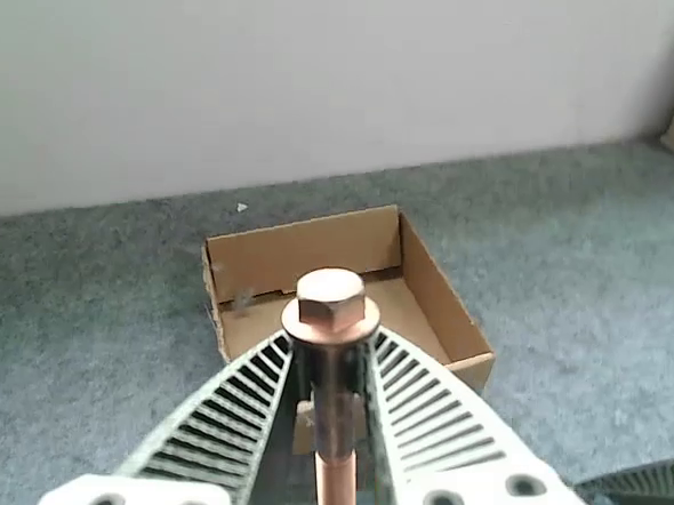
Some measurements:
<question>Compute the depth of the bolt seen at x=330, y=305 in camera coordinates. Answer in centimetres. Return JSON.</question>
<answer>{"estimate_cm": 11.4}</answer>
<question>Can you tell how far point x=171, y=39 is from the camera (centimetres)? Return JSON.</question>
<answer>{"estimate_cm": 40.6}</answer>
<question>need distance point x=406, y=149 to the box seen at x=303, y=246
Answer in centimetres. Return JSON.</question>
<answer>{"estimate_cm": 20.0}</answer>
